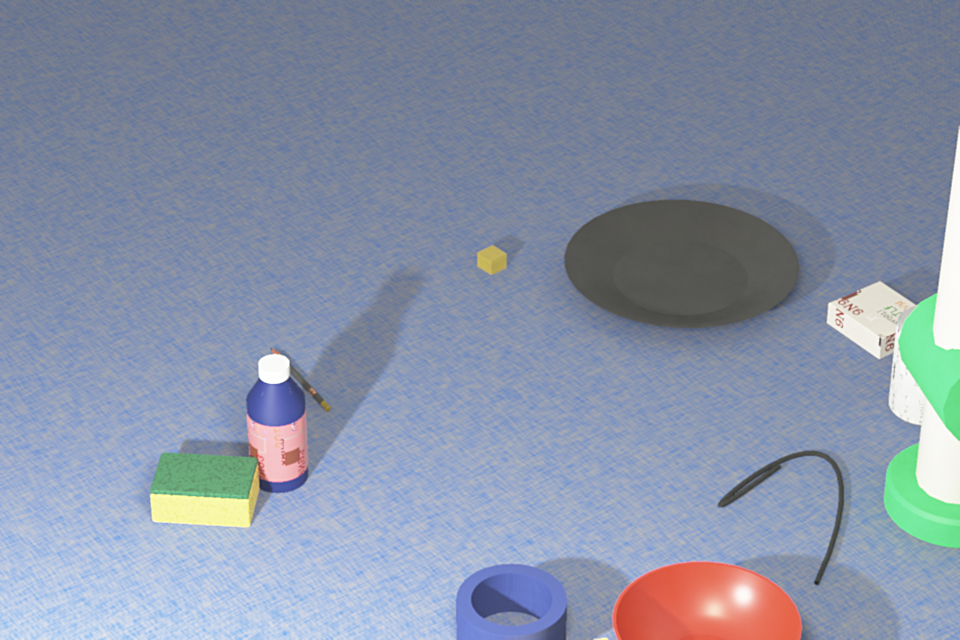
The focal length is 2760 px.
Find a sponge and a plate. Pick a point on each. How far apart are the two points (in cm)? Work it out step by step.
Sponge: pixel (205, 489), depth: about 270.9 cm
Plate: pixel (681, 263), depth: about 311.1 cm
Difference in the image plane: about 54.8 cm
Depth difference = 311.1 - 270.9 = 40.2 cm
Straight-line distance = sqrt(difference in the image plane^2 + depth difference^2) = sqrt(54.8^2 + 40.2^2) = 68.0 cm
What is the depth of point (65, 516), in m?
2.739
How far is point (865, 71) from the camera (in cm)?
348.4
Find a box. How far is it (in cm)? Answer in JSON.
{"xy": [869, 317], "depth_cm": 298.1}
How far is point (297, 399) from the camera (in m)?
2.726
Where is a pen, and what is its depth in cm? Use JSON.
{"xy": [307, 386], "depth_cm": 290.9}
